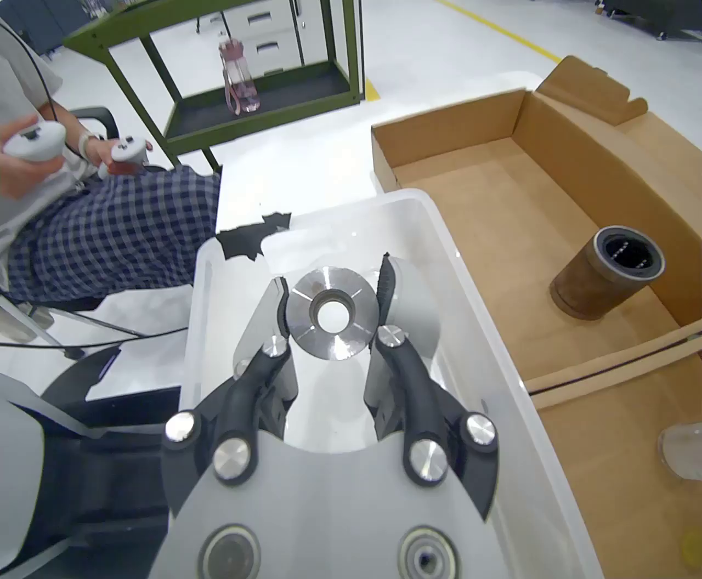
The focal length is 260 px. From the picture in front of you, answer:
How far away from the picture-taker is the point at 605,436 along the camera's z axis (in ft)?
0.598

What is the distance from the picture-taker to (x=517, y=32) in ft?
6.932

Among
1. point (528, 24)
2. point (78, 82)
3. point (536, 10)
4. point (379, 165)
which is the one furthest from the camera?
point (78, 82)

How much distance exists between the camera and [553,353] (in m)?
0.218

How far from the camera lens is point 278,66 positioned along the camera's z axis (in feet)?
5.242

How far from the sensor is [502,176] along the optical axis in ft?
1.082

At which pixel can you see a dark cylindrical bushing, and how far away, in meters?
(606, 271), 0.179 meters

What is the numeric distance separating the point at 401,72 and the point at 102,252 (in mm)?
2271

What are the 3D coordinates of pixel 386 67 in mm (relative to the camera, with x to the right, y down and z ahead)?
(362, -1658, 1972)

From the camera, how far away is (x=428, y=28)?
2.352 m

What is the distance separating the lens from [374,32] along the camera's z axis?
8.098 ft

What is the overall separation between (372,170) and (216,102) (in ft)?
3.223

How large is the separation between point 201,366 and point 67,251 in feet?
1.588

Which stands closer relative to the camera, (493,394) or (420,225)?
(493,394)

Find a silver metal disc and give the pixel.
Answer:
(307, 323)

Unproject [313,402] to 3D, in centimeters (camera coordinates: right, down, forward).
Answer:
(-2.5, 11.1, 23.7)

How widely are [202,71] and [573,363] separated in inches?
133.75

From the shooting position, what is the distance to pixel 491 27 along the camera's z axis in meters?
2.229

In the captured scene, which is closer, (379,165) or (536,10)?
(379,165)

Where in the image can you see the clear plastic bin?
[471, 296]
